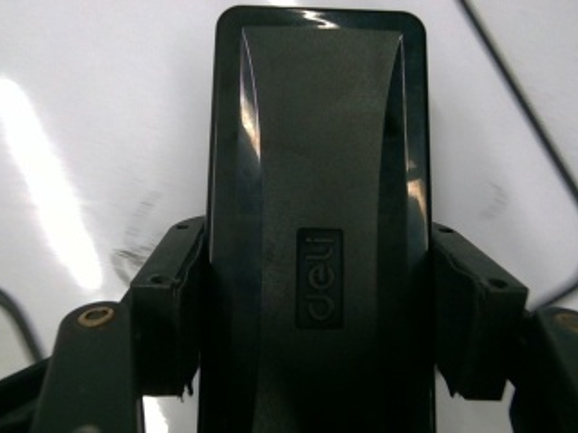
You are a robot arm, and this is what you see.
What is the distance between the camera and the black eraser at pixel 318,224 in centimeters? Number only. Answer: 7.4
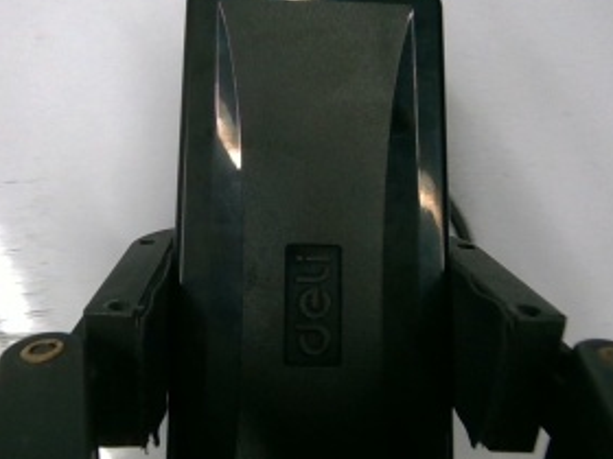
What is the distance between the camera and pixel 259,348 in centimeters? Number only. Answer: 7.1
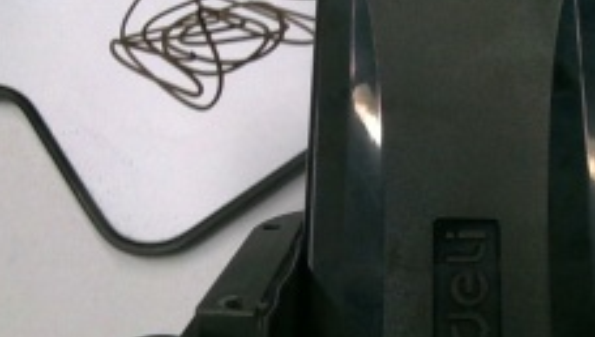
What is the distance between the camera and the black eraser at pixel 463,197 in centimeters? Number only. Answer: 7.4
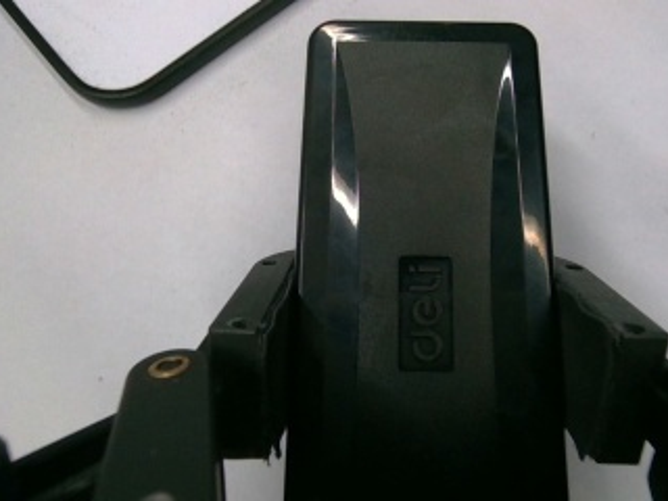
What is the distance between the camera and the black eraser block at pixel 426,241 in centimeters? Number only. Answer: 7.5
